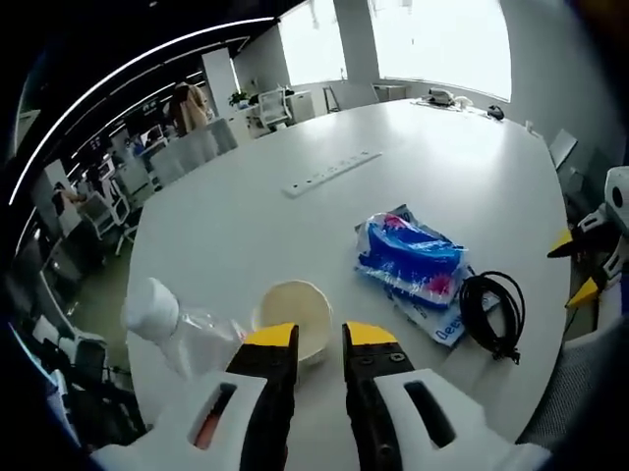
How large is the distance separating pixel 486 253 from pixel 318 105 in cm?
399.6

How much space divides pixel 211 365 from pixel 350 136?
735mm

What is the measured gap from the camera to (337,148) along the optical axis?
0.600 m

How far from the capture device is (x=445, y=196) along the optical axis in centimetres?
35.9

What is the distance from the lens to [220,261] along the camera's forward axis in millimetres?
327

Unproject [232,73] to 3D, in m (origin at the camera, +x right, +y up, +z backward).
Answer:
(-2.285, 4.178, -3.819)

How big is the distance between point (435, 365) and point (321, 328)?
138mm

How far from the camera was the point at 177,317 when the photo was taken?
8.0 centimetres

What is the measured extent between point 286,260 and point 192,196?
17.90 inches

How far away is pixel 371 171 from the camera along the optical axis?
46.6 cm

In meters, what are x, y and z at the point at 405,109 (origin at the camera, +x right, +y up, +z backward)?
(0.511, 0.747, -1.008)

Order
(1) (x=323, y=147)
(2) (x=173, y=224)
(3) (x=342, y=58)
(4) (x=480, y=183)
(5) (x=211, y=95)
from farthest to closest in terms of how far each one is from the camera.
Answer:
(5) (x=211, y=95) → (3) (x=342, y=58) → (1) (x=323, y=147) → (2) (x=173, y=224) → (4) (x=480, y=183)

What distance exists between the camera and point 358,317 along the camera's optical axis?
0.741ft

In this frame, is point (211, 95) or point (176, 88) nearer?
point (176, 88)

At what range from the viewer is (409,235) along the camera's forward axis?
0.270 meters

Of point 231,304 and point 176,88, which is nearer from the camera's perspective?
point 231,304

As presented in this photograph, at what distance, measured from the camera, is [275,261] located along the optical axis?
0.309 m

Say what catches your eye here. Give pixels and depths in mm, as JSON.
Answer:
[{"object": "large round white table", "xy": [432, 178], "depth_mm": 414}]
